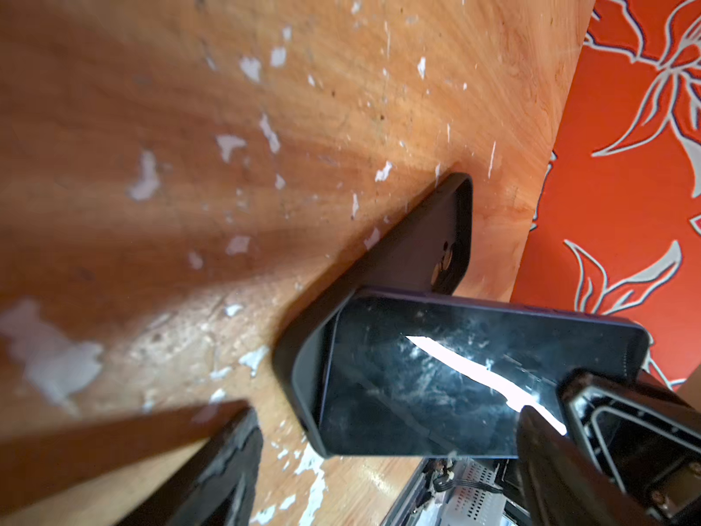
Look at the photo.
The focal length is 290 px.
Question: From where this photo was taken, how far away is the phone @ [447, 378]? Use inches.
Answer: 4.8 inches

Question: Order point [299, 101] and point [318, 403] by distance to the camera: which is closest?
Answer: point [299, 101]

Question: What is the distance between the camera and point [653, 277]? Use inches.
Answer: 19.1 inches

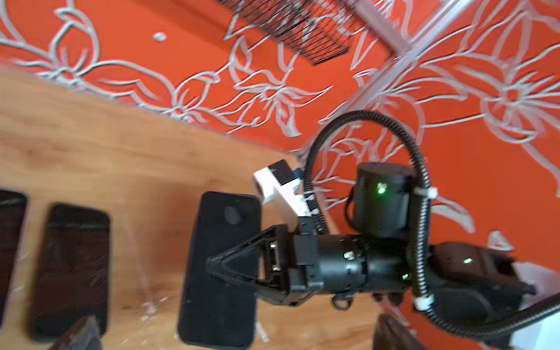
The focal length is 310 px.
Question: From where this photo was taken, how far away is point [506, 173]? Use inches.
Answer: 28.2 inches

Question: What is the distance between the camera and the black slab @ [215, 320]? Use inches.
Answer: 11.8 inches

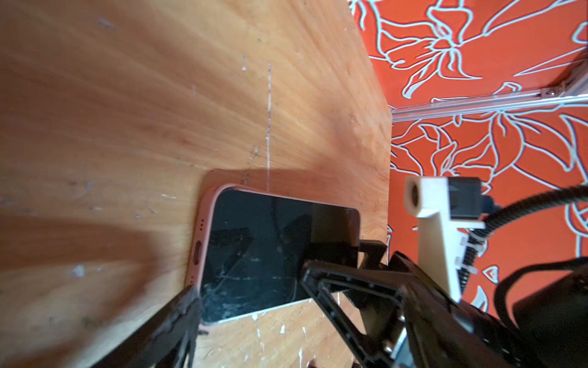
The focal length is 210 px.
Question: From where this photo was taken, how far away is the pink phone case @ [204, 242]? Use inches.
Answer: 4.4 inches

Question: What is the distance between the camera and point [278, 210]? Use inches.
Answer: 5.8 inches

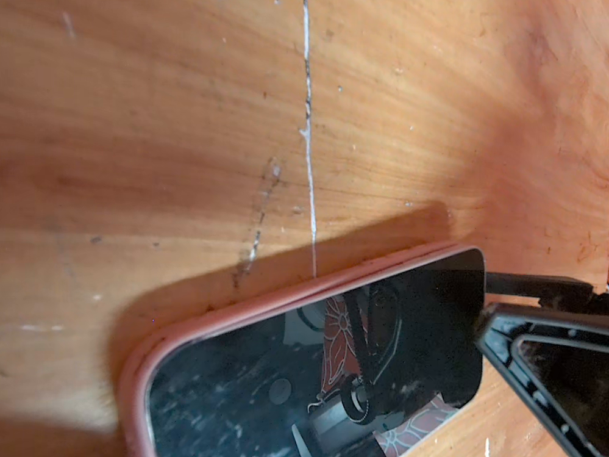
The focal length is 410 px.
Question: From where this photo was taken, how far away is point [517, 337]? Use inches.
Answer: 5.6 inches

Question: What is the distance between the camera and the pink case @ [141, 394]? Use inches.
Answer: 3.8 inches

